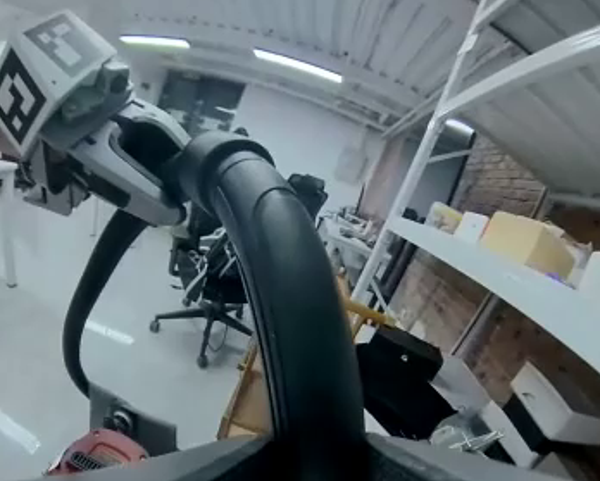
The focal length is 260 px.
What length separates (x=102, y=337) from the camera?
1.162 meters

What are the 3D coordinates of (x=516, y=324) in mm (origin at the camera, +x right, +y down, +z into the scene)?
(861, 289, 798)

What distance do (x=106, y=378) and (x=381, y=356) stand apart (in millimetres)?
1191

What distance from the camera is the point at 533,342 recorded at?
0.684m

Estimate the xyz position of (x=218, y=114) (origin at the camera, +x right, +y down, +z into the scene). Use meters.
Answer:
(-1.371, -2.157, 4.366)

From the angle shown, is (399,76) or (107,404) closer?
(107,404)

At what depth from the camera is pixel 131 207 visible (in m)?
0.189

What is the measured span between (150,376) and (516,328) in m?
1.631

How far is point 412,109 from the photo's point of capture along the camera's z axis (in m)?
3.612

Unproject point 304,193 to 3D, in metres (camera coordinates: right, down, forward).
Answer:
(0.045, -0.524, 2.993)

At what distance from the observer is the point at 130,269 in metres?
1.954

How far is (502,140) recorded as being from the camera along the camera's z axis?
73.4 centimetres

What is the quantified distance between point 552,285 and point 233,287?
1216 millimetres

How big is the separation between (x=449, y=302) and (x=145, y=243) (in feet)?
9.026

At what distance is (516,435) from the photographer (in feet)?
1.238

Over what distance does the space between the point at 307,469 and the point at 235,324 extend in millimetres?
1532

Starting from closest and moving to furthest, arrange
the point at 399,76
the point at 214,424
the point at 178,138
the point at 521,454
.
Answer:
the point at 178,138
the point at 521,454
the point at 214,424
the point at 399,76

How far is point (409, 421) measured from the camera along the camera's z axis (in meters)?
0.441

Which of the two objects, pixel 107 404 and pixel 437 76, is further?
pixel 437 76

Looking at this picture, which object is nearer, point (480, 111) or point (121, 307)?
point (480, 111)

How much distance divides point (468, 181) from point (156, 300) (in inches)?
90.76

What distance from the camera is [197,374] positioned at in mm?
1149

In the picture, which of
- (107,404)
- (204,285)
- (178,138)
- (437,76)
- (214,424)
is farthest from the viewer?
(437,76)
